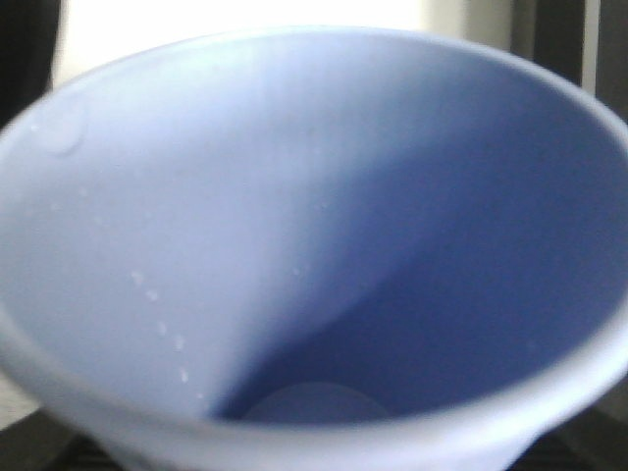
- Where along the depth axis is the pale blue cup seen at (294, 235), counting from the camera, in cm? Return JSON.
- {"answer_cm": 12.0}
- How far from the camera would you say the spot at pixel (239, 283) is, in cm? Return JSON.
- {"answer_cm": 11.9}
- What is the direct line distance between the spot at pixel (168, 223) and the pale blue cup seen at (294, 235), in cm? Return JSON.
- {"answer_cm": 3.2}
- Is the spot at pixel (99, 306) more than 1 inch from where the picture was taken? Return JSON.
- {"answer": true}
